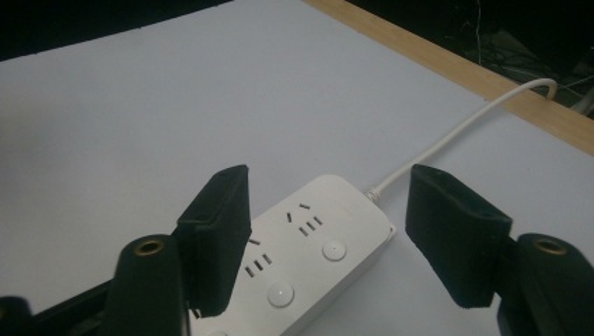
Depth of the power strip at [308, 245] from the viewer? 19.2 cm.
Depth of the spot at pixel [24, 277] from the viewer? 20.6 cm.
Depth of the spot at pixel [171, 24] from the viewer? 45.3 cm.
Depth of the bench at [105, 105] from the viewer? 32.6 cm.
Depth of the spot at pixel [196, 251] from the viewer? 6.7 cm.
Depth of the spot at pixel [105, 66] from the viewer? 37.5 cm.
